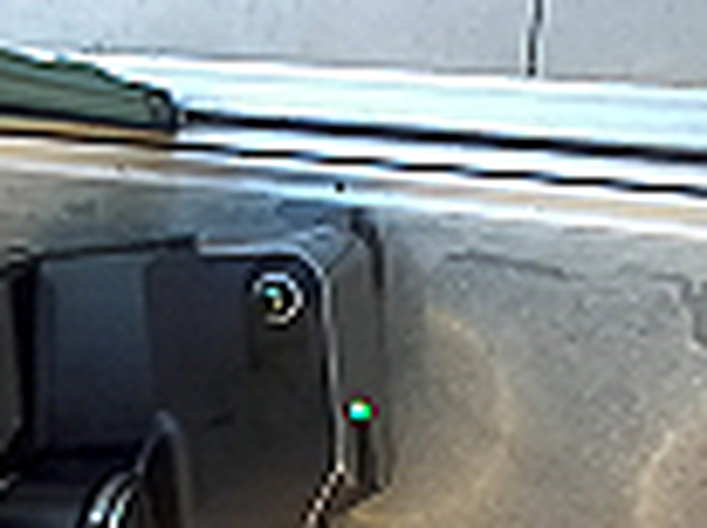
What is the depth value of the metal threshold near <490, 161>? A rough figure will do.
88 cm
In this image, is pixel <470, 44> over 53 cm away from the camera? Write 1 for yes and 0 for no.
1
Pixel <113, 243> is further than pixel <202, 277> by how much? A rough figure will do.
36 cm
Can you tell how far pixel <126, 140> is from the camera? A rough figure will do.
106 cm
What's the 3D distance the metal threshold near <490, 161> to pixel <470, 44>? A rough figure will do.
17 cm
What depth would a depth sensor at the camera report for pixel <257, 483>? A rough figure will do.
73 cm
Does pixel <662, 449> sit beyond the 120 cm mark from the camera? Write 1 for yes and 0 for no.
0
